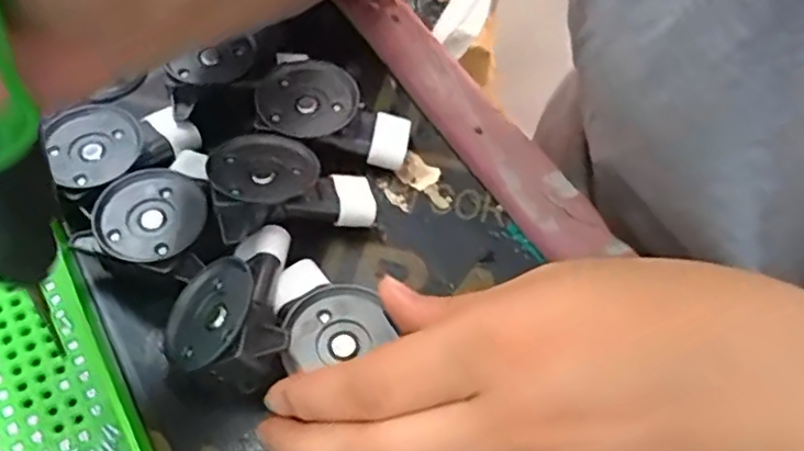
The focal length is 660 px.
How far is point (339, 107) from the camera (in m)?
0.279
